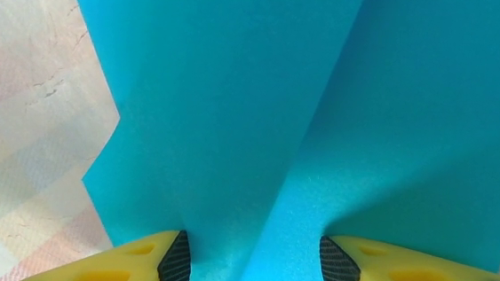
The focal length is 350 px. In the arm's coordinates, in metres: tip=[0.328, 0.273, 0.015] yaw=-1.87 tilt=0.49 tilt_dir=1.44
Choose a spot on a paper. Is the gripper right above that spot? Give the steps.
Paper: pixel (416, 152)
Spot straight below the gripper: (258, 247)
Error right in the image ≈ 0.030 m
Error up in the image ≈ 0.038 m
Image right, in the arm's axes = (cos(yaw), sin(yaw)) = (cos(-1.87), sin(-1.87)) = (-0.295, -0.956)
Image up, in the arm's axes = (-sin(yaw), cos(yaw)) = (0.956, -0.295)
Move = error right · image right + error up · image up = 0.030 · (-0.295, -0.956) + 0.038 · (0.956, -0.295) = (0.027, -0.040) m
Goal = tip + move = (0.328, 0.273) + (0.027, -0.040) = (0.355, 0.233) m
Distance to move = √(0.027² + (-0.040)²) = 0.048 m
Lined up (within 0.02 m)? 0.048 ≥ 0.02, so no
